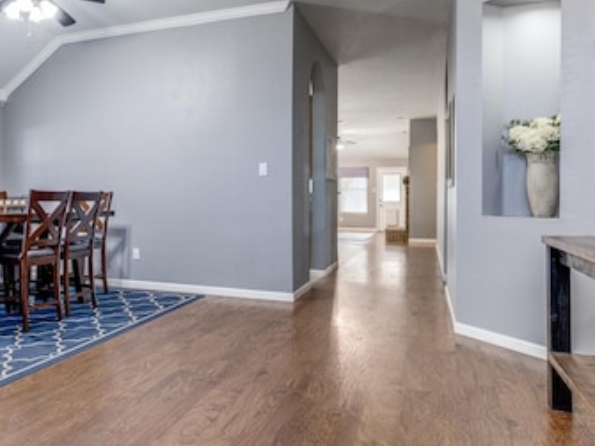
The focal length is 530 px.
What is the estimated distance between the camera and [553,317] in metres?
2.50

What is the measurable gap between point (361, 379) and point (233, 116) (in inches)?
108

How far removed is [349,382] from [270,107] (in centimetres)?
265

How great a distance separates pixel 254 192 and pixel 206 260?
770 millimetres

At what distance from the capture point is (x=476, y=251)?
358 centimetres

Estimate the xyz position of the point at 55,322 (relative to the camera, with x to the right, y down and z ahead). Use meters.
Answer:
(-1.68, 0.70, 3.48)

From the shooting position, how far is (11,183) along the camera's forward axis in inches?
213

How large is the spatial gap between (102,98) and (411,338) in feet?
11.9

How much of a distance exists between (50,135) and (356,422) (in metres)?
4.50

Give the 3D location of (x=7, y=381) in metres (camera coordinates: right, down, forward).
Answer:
(-1.38, 0.76, 2.36)

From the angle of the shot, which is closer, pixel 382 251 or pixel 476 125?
pixel 476 125

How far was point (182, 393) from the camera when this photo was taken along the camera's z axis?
7.78 feet

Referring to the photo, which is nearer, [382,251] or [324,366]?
[324,366]

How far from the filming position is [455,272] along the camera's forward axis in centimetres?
397

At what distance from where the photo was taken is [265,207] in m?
4.62

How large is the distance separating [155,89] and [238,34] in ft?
3.13

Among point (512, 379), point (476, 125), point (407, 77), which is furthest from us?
point (407, 77)

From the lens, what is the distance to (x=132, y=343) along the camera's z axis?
10.2 ft

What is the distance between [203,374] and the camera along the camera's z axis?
104 inches

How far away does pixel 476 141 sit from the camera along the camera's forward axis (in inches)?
140

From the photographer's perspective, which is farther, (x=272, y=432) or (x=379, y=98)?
(x=379, y=98)

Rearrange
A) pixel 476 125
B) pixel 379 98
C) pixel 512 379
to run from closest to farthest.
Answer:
pixel 512 379 → pixel 476 125 → pixel 379 98

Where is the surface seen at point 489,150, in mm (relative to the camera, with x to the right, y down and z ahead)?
(1150, -459, 3551)
